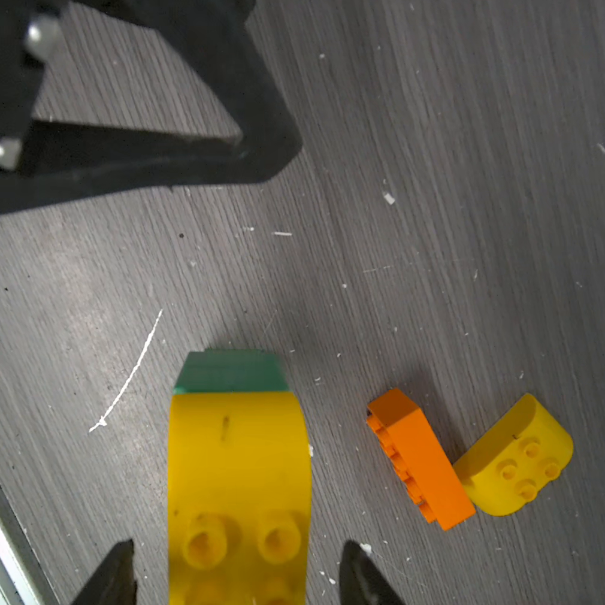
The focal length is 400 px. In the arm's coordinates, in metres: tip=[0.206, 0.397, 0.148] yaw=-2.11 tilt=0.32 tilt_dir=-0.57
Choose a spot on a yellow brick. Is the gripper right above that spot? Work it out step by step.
Yellow brick: at (238, 436)
Where the gripper would land: (246, 560)
Gap right in the picture ≈ -0.002 m
Gap up in the picture ≈ 0.028 m
Picture right, in the arm's axes = (cos(yaw), sin(yaw)) = (cos(-2.11), sin(-2.11)) = (-0.513, -0.858)
Picture up, in the arm's axes = (-sin(yaw), cos(yaw)) = (0.858, -0.513)
Move = gap right × picture right + gap up × picture up = -0.002 × (-0.513, -0.858) + 0.028 × (0.858, -0.513) = (0.025, -0.013) m
Goal = tip + move = (0.206, 0.397) + (0.025, -0.013) = (0.231, 0.384) m
Distance to move = √(0.025² + (-0.013)²) = 0.028 m
Lined up (within 0.02 m)? 0.028 ≥ 0.02, so no
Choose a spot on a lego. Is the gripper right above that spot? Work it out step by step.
Lego: at (522, 453)
Where the gripper would land: (246, 560)
Gap right in the picture ≈ 0.145 m
Gap up in the picture ≈ -0.025 m, after correcting for the viewing angle (in raw pixels, the point is above the landing spot)
Picture right, in the arm's axes = (cos(yaw), sin(yaw)) = (cos(-2.11), sin(-2.11)) = (-0.513, -0.858)
Picture up, in the arm's axes = (-sin(yaw), cos(yaw)) = (0.858, -0.513)
Move = gap right × picture right + gap up × picture up = 0.145 × (-0.513, -0.858) + (-0.025) × (0.858, -0.513) = (-0.096, -0.112) m
Goal = tip + move = (0.206, 0.397) + (-0.096, -0.112) = (0.110, 0.285) m
Distance to move = √((-0.096)² + (-0.112)²) = 0.148 m
Lined up (within 0.02 m)? 0.148 ≥ 0.02, so no
